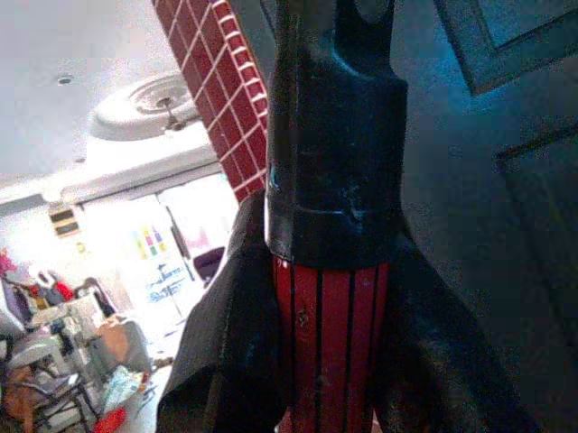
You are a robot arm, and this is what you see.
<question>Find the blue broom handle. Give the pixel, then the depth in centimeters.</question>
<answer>Not in this picture</answer>
<question>Find the depth of the red handle. Use centimeters.</question>
<answer>6.0 cm</answer>
<question>In this image, is the surface at (x=529, y=137) over 60 cm away from the camera?</question>
<answer>No</answer>
